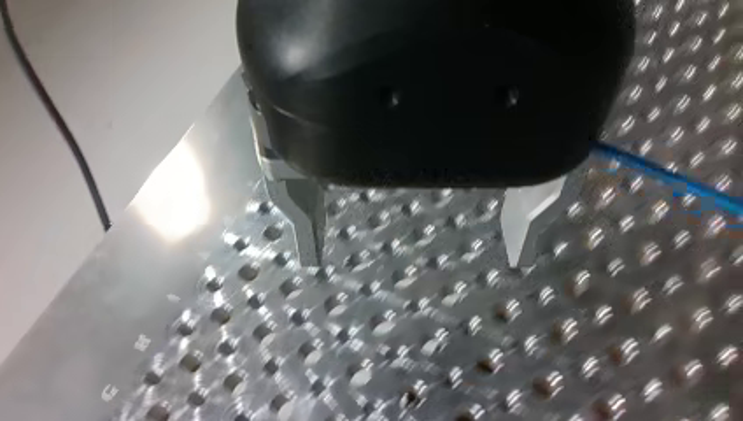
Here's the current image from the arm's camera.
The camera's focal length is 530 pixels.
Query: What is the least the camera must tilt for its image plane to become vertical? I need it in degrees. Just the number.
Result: 55
